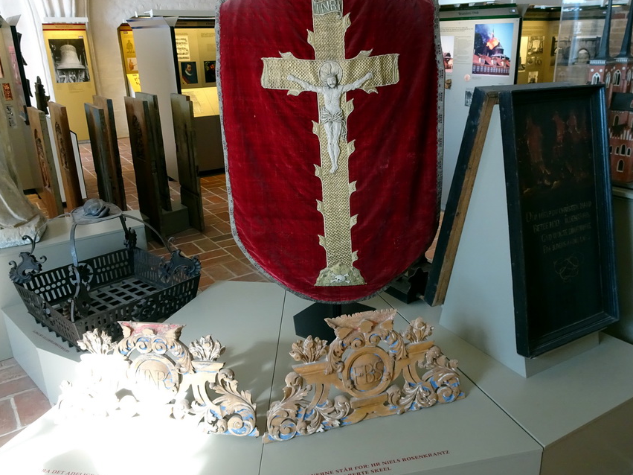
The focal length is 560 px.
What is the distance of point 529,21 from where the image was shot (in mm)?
4797

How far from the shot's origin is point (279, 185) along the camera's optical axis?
212 cm

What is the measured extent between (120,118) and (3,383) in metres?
8.73

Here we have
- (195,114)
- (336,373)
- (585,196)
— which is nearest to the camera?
(336,373)

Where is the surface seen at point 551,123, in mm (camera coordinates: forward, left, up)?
(2037, -880, 424)

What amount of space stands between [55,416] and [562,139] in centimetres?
209

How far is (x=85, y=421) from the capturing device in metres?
1.95

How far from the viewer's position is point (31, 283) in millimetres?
2784

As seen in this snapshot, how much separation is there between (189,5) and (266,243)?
980cm

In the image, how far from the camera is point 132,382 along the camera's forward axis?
74.4 inches

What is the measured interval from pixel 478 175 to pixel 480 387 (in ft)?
2.61

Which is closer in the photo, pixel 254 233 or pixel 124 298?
pixel 254 233

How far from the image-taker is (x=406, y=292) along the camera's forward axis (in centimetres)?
267

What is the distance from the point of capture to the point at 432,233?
90.2 inches

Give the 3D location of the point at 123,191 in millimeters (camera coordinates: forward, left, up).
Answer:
(4957, 1696, 403)

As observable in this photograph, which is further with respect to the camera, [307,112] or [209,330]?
[209,330]

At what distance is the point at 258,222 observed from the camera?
2150 mm

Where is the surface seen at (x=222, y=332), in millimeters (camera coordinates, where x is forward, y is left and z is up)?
(2510, 417, -423)

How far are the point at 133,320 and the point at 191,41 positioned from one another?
5059 millimetres

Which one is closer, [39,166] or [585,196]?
[585,196]

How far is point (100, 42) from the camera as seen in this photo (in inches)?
393

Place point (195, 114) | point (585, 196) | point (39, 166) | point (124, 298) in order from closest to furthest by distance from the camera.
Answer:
point (585, 196)
point (124, 298)
point (39, 166)
point (195, 114)

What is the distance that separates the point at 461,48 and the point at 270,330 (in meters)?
3.40
